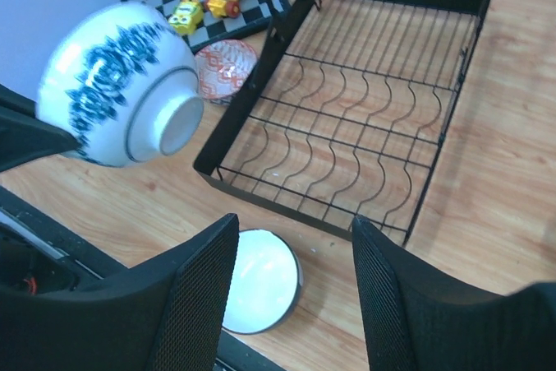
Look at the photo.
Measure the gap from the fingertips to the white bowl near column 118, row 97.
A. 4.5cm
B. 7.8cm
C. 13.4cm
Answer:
C
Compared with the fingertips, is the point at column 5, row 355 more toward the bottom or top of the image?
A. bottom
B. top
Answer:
A
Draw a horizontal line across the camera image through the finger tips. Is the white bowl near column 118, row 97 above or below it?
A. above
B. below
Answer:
A
